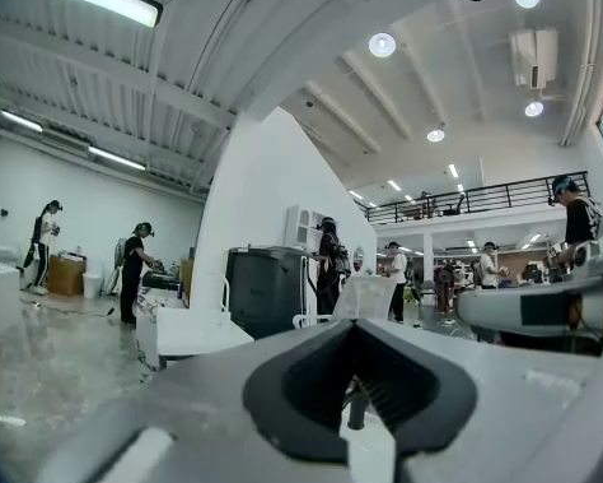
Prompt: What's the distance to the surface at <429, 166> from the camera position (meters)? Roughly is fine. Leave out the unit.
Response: 5.1

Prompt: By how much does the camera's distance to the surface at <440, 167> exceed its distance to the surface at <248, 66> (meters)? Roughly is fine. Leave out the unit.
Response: 3.5

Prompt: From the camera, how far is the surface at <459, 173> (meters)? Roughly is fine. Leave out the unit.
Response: 5.4

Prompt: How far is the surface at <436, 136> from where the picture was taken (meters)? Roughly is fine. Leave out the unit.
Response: 3.8

